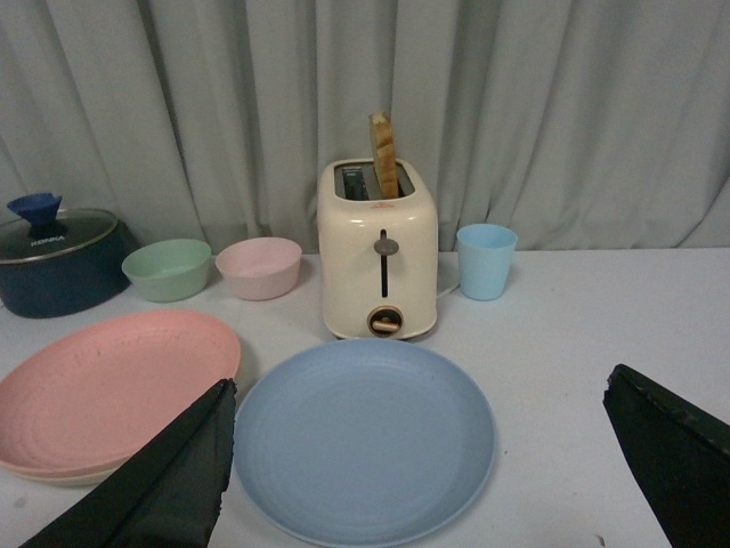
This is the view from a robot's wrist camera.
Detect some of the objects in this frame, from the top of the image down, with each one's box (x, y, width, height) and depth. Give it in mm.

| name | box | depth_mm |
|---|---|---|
| gray curtain | [0, 0, 730, 252] | 596 |
| bread slice | [370, 112, 28, 88] | 500 |
| cream toaster | [317, 159, 121, 180] | 463 |
| dark blue pot | [0, 210, 131, 109] | 577 |
| light blue cup | [457, 224, 61, 76] | 555 |
| pink bowl | [216, 237, 86, 63] | 673 |
| green bowl | [122, 239, 90, 64] | 675 |
| pink plate | [0, 311, 241, 172] | 453 |
| blue plate | [234, 339, 261, 208] | 403 |

